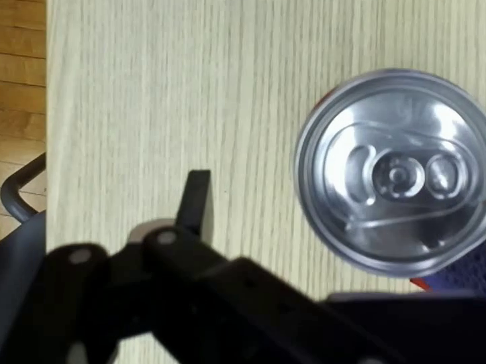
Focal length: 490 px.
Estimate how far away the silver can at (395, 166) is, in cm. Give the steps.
Physical size ~ 5.8 cm
Edge pixels: (339, 86), (459, 256)
Apparent size = sqrt((459 - 339)**2 + (256 - 86)**2) = 208 px
Depth = focal length * physical size / apparent size = 490 * 5.8 / 208 = 13.7 cm
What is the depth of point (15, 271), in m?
0.553
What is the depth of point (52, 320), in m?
0.090
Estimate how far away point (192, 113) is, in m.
0.243
